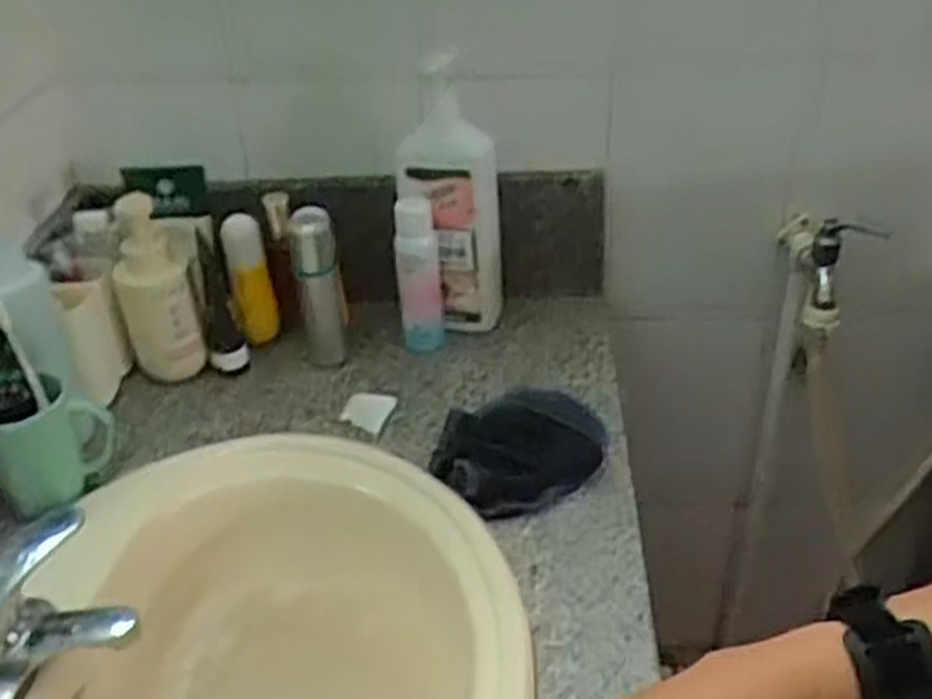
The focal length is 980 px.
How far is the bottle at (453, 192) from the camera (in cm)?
103.2
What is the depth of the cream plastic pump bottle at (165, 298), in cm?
100.8
